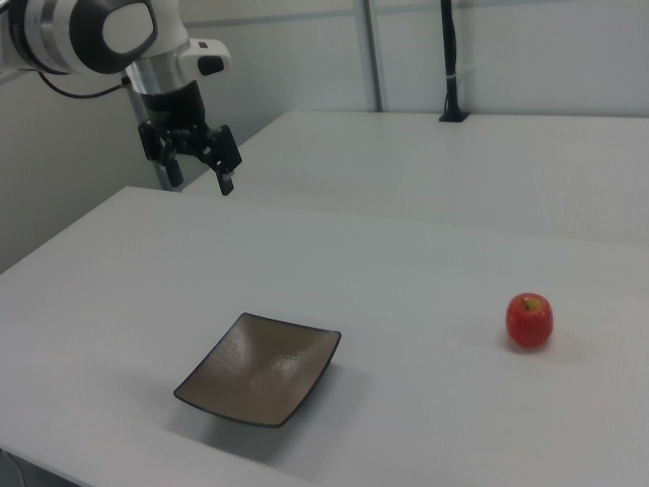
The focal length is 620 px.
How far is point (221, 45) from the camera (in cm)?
80.3
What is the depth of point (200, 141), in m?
0.83
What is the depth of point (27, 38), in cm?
67.0
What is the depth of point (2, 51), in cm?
68.4
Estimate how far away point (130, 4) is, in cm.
66.3
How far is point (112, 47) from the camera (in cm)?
65.8
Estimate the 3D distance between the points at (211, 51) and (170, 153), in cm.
16.9
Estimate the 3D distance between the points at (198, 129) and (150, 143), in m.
0.10
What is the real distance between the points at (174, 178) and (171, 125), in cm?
12.8
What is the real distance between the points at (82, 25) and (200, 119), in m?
0.21
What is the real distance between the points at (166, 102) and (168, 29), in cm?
9.1
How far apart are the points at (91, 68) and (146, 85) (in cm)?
10.6
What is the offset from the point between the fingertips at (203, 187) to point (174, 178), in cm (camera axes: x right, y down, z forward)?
-4.4, -1.4, 0.7
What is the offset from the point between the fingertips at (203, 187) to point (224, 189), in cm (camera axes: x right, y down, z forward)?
3.7, 0.6, -3.4
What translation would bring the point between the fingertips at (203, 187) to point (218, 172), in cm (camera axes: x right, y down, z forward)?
3.2, -1.5, -5.5
